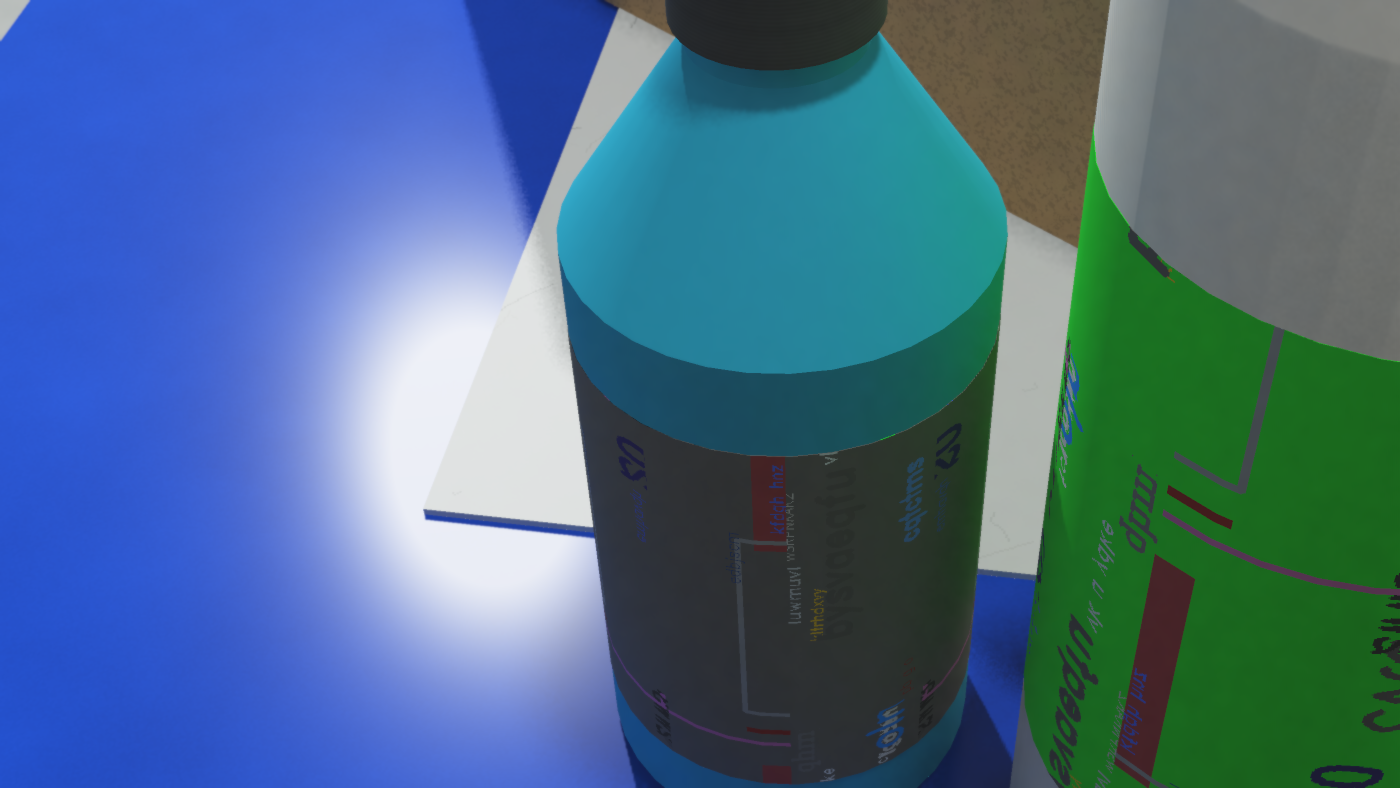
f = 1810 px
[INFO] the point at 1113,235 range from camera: 0.215 meters
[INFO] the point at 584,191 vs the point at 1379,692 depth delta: 0.035 meters
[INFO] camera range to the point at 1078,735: 0.271 meters
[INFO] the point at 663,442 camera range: 0.263 meters
